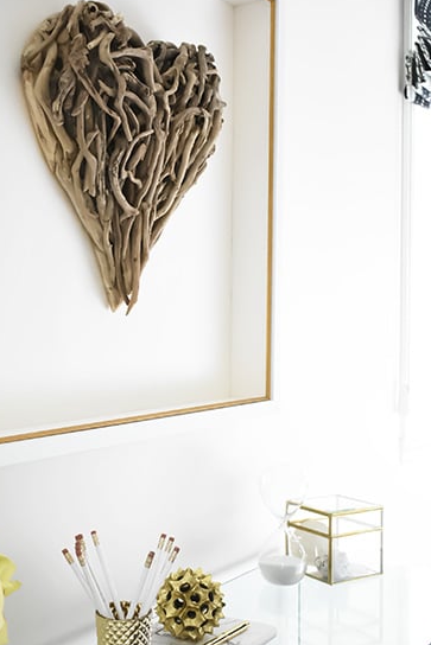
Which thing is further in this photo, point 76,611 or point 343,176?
point 343,176

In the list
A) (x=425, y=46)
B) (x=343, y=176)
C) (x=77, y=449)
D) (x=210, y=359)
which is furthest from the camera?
(x=425, y=46)

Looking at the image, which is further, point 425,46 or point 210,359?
point 425,46

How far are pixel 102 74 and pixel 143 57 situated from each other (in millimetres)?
86

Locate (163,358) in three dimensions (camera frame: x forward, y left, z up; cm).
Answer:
(140, 8, -6)

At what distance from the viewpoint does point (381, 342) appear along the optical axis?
2308mm

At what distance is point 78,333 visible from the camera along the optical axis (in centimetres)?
123

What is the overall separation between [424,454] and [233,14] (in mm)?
1476

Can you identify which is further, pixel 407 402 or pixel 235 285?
pixel 407 402

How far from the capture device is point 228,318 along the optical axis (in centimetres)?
156

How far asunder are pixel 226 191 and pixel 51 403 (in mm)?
543

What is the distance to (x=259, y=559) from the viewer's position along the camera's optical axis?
1.58m

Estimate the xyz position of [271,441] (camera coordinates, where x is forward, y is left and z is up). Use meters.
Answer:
(1.79, -0.11, -0.24)

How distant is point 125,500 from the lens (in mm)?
1356

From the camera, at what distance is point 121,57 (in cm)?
124

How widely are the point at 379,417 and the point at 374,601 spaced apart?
757mm

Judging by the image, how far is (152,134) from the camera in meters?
1.30

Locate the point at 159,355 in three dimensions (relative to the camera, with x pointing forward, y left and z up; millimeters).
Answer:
(1398, 87, -51)

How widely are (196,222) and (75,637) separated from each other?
26.3 inches

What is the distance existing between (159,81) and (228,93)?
9.7 inches

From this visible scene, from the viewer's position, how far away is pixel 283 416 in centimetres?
184

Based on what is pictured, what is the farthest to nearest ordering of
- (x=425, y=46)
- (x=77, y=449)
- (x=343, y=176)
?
(x=425, y=46) > (x=343, y=176) > (x=77, y=449)

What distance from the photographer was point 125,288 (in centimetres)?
130
